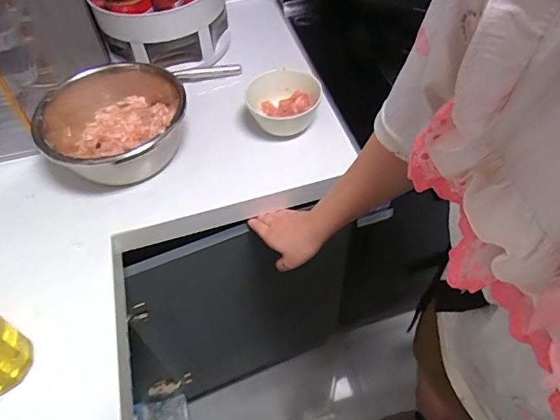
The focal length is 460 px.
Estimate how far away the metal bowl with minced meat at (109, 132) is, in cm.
75.3
